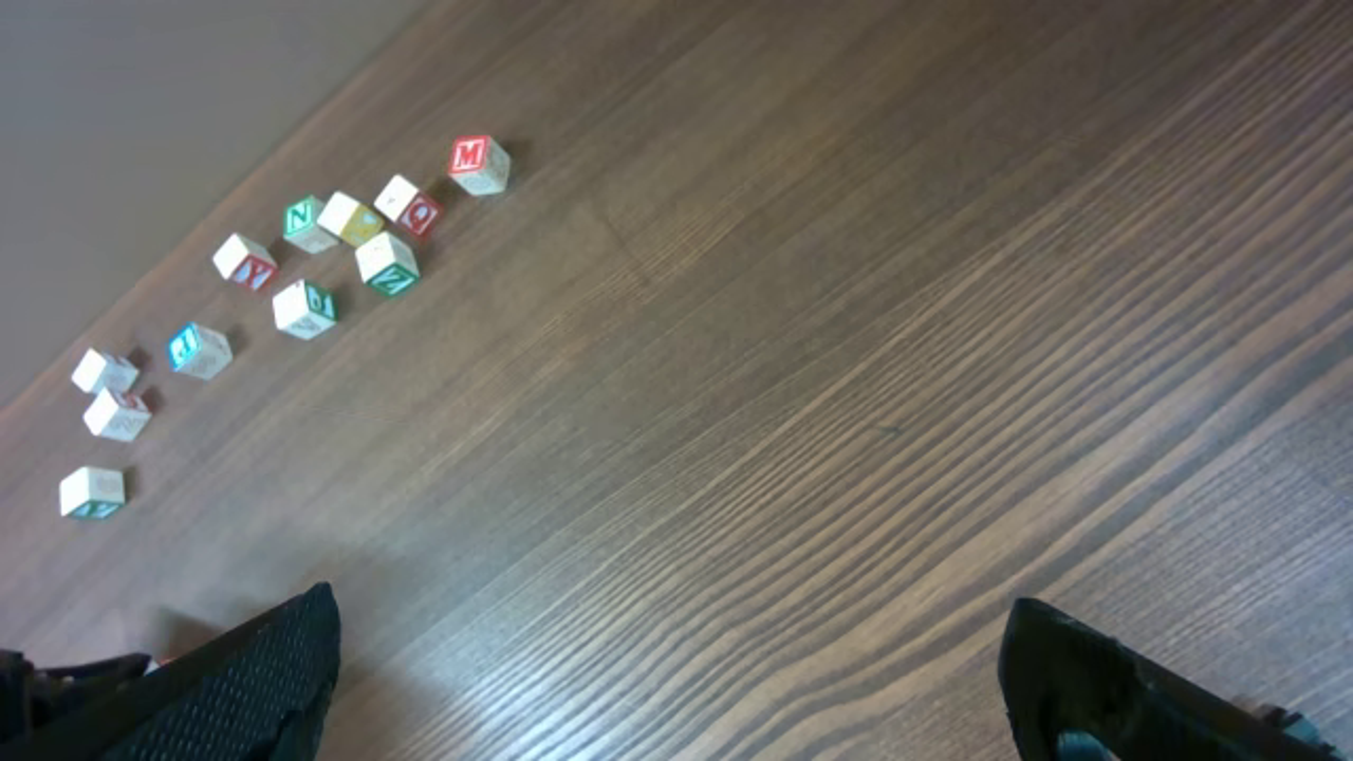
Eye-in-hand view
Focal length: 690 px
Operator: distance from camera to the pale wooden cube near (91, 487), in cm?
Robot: ~52.8 cm
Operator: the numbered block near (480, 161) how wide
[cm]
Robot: ~4.1 cm
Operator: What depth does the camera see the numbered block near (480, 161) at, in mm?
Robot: ~485 mm
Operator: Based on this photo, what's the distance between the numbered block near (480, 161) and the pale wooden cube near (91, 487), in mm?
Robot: ~398 mm
